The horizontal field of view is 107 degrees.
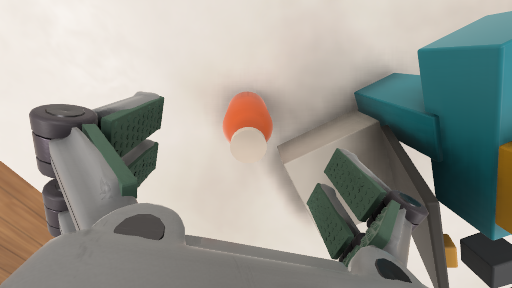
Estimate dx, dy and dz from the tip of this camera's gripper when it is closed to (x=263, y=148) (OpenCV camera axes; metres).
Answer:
(0.013, -0.005, 0.037)

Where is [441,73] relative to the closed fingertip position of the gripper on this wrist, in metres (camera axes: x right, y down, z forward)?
(0.141, -0.061, 0.009)

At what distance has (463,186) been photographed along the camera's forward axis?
0.547 ft

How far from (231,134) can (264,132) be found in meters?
0.034

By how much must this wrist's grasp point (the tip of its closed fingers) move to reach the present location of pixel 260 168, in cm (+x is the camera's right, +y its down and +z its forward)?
(1.4, 3.2, 19.2)

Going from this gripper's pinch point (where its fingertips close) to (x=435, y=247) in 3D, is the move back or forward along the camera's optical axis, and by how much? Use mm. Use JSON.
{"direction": "forward", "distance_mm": 23}

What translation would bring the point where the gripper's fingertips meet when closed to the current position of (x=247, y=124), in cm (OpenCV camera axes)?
(-0.1, -2.8, 5.2)

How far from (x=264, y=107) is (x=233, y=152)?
0.240ft

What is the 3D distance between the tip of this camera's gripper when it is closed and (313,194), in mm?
58

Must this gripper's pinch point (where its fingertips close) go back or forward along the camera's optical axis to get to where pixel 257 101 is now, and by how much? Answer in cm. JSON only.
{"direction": "forward", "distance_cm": 8.9}

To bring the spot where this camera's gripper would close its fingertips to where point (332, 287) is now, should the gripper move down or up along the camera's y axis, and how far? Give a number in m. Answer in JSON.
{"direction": "down", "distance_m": 0.017}

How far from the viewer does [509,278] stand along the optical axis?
200 mm

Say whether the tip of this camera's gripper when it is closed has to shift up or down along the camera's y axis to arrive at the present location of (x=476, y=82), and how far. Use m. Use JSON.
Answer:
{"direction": "up", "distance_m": 0.048}

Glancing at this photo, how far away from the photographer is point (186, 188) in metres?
0.330

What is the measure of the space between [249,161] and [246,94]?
11.0cm

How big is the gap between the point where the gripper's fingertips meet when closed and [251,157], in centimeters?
4.0

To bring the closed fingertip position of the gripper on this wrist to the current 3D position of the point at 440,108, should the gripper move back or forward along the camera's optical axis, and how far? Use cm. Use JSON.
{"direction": "forward", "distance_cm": 2.3}

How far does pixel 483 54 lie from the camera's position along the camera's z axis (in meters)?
0.108

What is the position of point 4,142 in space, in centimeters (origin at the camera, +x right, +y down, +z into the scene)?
(-37.2, -0.2, 28.0)

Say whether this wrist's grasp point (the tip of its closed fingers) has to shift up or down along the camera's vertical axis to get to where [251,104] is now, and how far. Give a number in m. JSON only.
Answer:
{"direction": "up", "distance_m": 0.051}
